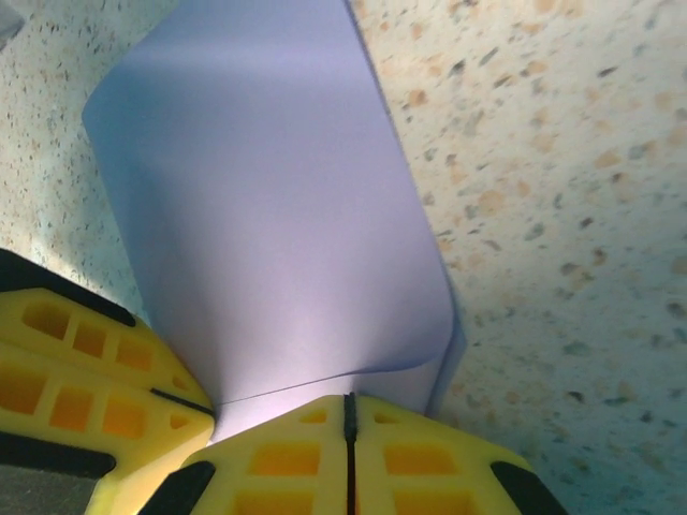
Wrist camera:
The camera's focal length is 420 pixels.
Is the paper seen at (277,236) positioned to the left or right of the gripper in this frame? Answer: left
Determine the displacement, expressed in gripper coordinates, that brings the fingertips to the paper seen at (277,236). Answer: 1.8 cm left / 3.2 cm up / 2.7 cm forward
